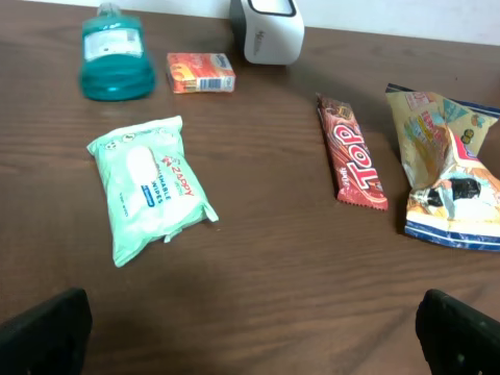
- Suppose I mirror this picture across its horizontal axis. Would the green wipes pack then appear on the left or right?
= left
- If the camera were rotated 180 degrees about its viewing axis, would the green wipes pack appear to the right of the gripper?
= yes
- Zoomed in at the top of this image and scrolling down, which of the bottle at (118, 77) or the green wipes pack comes into view first?
= the bottle
- If the image is covered over from the top downward, is the bottle at (118, 77) hidden before the green wipes pack?
= yes
- In a left-right mirrored copy of this photo, which side shows the chip bag at (468, 213), right or left?
= left
- Is there more horizontal room between the chip bag at (468, 213) and the left edge of the photo than between it and the right edge?
= yes
